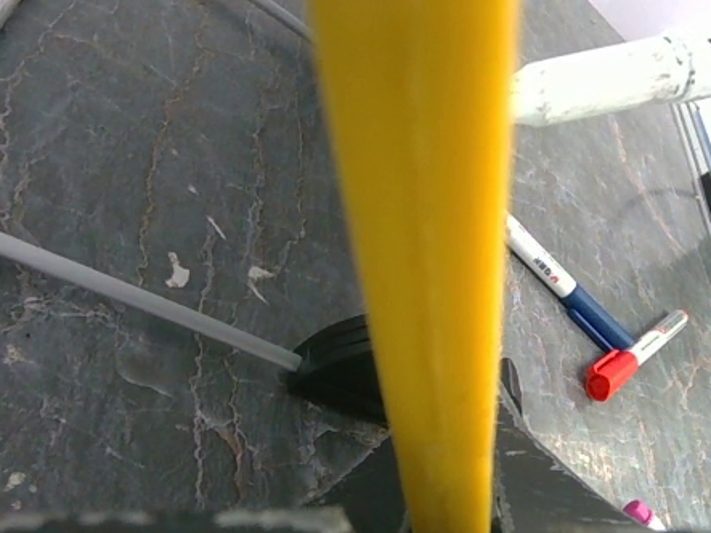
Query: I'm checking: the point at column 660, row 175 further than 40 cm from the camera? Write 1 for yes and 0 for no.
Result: 1
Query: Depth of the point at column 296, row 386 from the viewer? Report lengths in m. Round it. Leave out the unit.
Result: 0.19
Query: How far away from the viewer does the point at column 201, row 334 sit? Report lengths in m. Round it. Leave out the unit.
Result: 0.18
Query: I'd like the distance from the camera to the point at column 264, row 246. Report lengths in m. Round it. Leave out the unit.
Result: 0.21
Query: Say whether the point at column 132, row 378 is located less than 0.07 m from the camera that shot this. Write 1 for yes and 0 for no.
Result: 0
